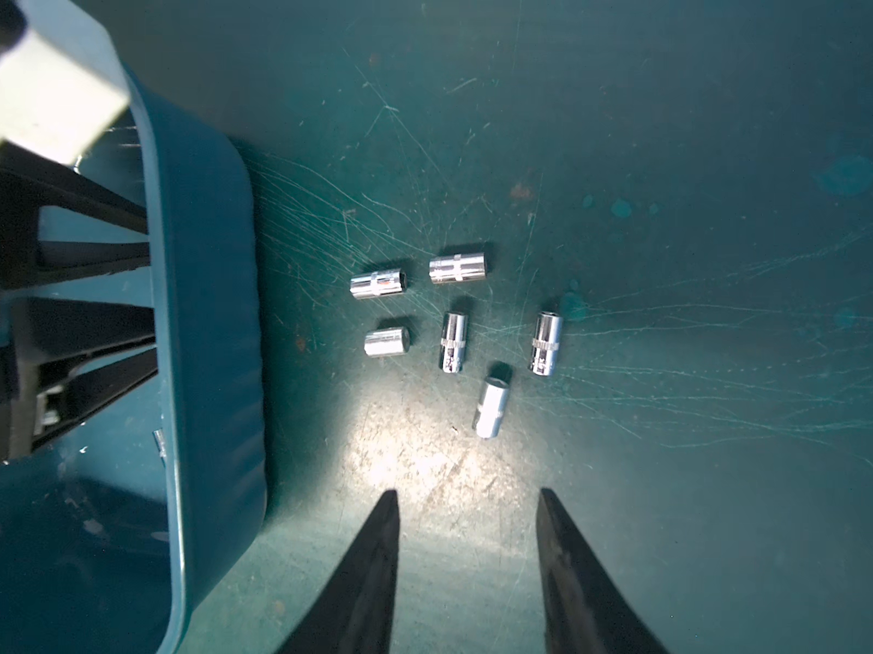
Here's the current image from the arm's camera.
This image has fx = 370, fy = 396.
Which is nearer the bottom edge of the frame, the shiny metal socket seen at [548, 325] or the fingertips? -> The fingertips are closer to the bottom edge than the shiny metal socket seen at [548, 325].
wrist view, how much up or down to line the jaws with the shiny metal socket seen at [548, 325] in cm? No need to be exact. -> It's 1 centimeter up.
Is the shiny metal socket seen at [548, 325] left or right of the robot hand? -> Hmm, right.
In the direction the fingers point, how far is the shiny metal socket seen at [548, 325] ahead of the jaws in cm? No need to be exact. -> 8 centimeters in the pointing direction.
